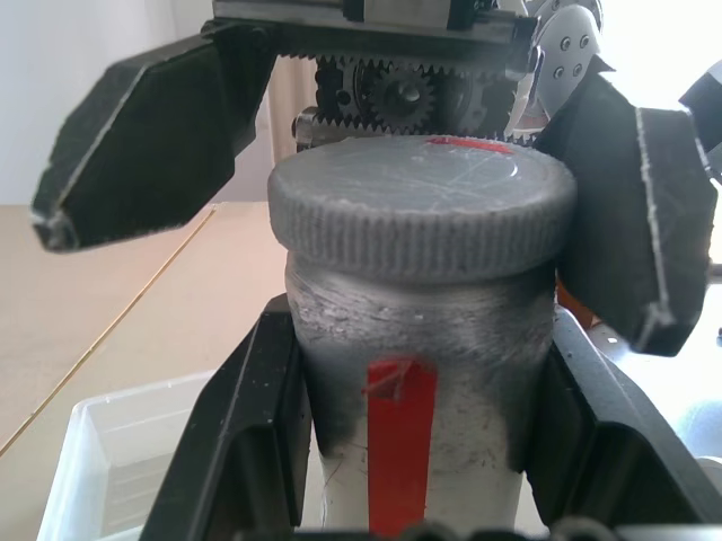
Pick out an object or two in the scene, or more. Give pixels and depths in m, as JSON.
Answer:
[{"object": "ribbed lid", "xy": [420, 220], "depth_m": 0.052}, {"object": "box", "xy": [125, 452], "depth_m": 0.254}, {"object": "jar", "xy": [417, 384], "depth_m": 0.061}]

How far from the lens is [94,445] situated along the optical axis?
0.791ft

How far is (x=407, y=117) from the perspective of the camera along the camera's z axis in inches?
4.15

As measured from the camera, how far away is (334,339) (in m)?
0.064

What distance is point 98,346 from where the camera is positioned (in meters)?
0.361

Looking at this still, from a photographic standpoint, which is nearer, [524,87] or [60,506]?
[524,87]

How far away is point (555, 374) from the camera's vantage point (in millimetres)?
68

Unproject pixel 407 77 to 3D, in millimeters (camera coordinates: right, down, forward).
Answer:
(11, -45, 101)

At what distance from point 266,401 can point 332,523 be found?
0.135 ft

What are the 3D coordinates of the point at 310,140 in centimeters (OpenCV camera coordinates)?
(-1.3, -3.4, 11.3)

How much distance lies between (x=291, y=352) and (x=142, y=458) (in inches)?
9.29

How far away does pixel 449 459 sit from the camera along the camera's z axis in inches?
2.69

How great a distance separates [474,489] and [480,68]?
0.083 metres

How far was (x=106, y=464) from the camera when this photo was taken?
0.248 metres

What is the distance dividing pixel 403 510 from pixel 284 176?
56mm

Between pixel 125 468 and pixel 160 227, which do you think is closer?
pixel 160 227

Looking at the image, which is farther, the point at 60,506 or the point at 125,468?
the point at 125,468

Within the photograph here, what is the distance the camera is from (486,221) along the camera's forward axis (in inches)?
2.08
